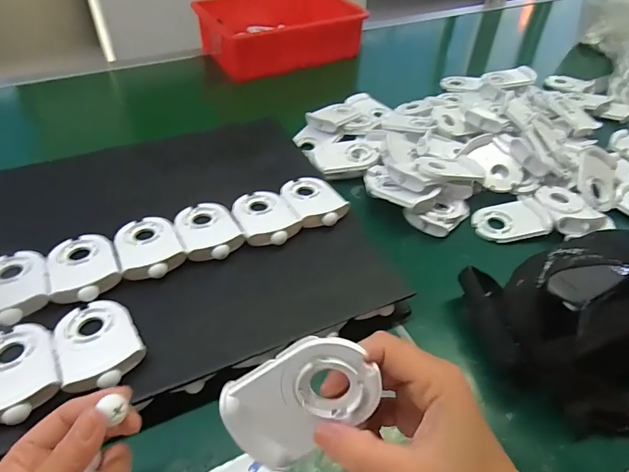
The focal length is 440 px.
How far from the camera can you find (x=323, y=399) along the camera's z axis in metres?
0.236

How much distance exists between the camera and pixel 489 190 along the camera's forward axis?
1.861 feet

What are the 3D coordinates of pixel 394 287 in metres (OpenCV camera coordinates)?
(0.076, 0.049, 0.418)

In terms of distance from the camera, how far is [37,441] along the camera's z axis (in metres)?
0.253

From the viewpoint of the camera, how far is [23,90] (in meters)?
1.712

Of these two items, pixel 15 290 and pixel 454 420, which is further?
pixel 15 290

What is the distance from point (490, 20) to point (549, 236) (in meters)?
1.079

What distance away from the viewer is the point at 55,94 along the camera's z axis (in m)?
1.724

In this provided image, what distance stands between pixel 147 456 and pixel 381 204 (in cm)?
37.2

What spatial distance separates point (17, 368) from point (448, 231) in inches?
16.79

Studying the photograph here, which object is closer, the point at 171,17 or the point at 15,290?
the point at 15,290

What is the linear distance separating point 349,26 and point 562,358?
2.416ft

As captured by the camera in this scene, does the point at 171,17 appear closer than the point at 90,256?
No

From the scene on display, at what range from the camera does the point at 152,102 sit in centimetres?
131.9

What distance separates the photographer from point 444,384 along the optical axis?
22.6 centimetres

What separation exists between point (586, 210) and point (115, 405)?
0.534 m

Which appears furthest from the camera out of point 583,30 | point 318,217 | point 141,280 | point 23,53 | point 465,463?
point 23,53

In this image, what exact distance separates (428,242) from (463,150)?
15.3 centimetres

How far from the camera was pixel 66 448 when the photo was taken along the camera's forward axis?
0.730 ft

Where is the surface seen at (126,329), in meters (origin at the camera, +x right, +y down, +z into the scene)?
(-0.154, 0.077, 0.359)

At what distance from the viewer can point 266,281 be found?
0.424 m

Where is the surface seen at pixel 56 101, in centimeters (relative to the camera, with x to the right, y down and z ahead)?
(-102.2, -53.3, 173.6)

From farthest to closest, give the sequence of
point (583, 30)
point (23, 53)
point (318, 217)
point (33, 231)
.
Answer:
point (23, 53), point (583, 30), point (33, 231), point (318, 217)
